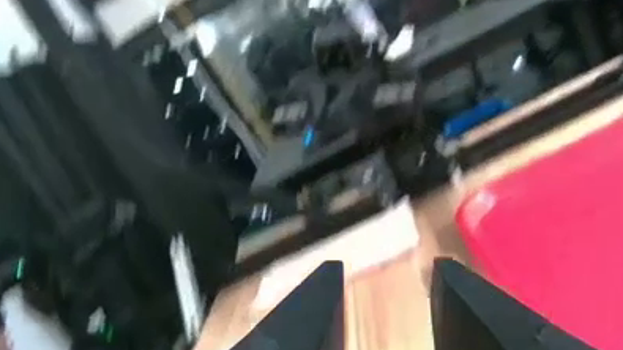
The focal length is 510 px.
Report the depth value at the point at [174, 5].
A) 3.45 meters B) 6.77 meters C) 4.83 meters
A) 3.45 meters

Depth to the point at [226, 156], please.
A) 8.61 meters B) 3.71 meters C) 2.44 meters D) 5.65 meters
B) 3.71 meters

Can you tell me which is farther away, the point at [325, 101] or the point at [262, 27]?
A) the point at [262, 27] B) the point at [325, 101]
A) the point at [262, 27]

Estimate the true distance between the point at [262, 27] and the point at [93, 26].
A) 2.13 meters B) 1.11 meters
B) 1.11 meters

Quick one: depth of the point at [155, 37]?
A) 3.51 meters B) 2.08 meters
A) 3.51 meters

